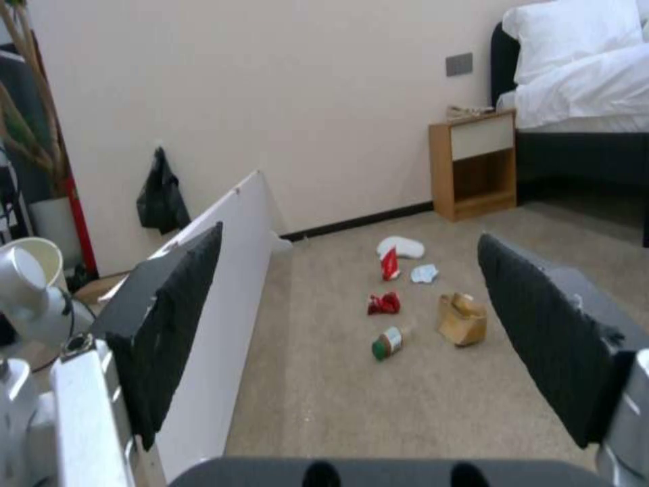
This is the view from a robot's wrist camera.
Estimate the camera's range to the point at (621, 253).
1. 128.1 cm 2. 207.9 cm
1. 128.1 cm
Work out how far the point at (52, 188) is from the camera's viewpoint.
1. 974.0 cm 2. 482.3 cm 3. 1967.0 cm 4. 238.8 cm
4. 238.8 cm
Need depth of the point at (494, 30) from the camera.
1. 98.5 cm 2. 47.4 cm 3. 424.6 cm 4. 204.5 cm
4. 204.5 cm
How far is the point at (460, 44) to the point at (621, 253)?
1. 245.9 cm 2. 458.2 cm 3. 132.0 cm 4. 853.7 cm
3. 132.0 cm
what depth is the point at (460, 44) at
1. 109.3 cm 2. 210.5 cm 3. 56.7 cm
2. 210.5 cm
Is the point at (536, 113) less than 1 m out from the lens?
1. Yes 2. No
2. No
